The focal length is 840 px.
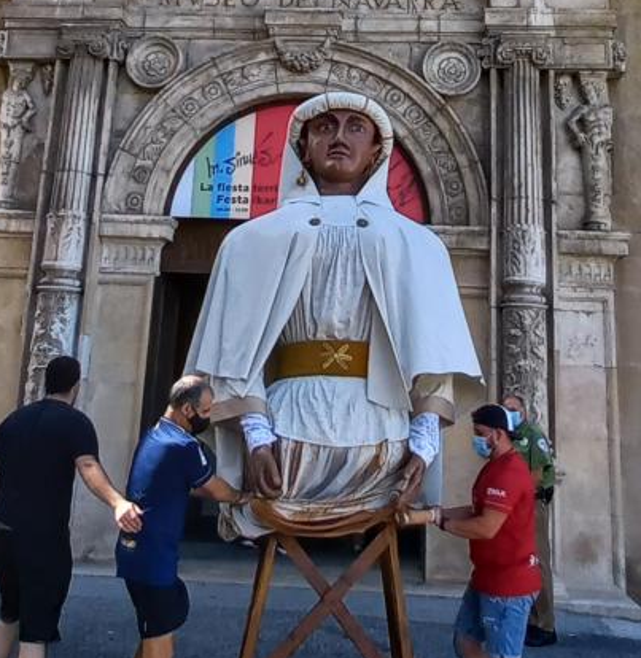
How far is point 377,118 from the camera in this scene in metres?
4.21

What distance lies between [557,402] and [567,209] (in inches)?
82.5

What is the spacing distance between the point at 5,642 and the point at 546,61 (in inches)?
302

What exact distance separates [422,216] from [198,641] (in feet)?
16.6

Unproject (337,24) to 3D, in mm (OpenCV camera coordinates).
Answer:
(198, -3455, 9253)

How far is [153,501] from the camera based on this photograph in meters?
3.65

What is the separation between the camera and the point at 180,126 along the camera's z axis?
938cm

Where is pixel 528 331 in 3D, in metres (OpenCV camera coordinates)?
(2.09, 0.02, 8.43)

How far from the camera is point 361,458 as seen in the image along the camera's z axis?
148 inches

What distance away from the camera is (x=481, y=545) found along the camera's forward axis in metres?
4.14

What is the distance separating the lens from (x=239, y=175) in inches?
370

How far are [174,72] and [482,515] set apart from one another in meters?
7.15

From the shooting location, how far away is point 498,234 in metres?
8.76

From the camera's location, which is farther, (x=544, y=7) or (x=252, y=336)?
(x=544, y=7)

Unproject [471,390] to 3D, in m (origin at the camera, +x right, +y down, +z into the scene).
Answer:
(0.79, 0.31, 4.39)

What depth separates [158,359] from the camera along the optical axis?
9.96 meters

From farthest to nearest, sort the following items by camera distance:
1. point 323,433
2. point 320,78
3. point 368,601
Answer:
point 320,78
point 368,601
point 323,433

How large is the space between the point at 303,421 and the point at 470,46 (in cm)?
672

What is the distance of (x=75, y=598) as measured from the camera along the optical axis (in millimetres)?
7171

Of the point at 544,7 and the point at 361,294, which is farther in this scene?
the point at 544,7

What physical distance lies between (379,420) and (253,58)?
667 centimetres

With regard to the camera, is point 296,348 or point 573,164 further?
point 573,164

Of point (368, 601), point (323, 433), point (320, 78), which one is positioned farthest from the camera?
point (320, 78)
